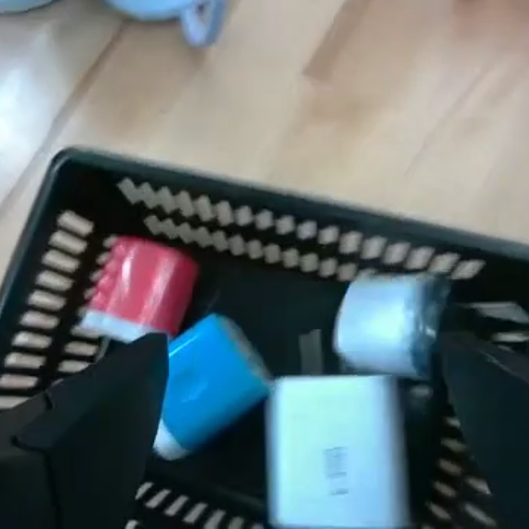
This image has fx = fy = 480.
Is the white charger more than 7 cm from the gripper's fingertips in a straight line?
no
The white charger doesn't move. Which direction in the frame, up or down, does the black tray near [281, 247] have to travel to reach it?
down
